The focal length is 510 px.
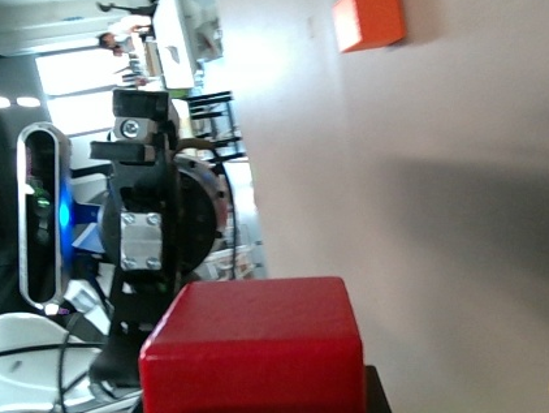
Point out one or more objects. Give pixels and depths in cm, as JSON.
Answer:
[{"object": "red block", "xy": [250, 394], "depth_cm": 11.8}]

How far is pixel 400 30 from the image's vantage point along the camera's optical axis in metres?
0.471

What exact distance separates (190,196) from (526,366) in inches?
12.00

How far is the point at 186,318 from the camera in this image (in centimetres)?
13.5

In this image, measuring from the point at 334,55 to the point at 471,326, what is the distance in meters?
0.374

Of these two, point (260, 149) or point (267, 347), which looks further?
point (260, 149)

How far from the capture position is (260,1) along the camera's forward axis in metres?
0.920

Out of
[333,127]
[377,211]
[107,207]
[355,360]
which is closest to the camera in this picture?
[355,360]

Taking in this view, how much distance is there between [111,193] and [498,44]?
292 millimetres

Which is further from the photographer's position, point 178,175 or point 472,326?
point 472,326

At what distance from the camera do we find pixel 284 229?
3.719 feet

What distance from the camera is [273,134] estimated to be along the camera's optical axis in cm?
103.7

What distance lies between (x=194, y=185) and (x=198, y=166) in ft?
0.060

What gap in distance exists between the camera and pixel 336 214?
0.778 meters

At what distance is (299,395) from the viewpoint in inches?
4.61

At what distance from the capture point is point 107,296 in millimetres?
382

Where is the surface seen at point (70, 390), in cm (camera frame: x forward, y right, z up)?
(50.6, -20.0, -18.1)

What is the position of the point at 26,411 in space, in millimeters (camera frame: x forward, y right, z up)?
(582, -279, -231)
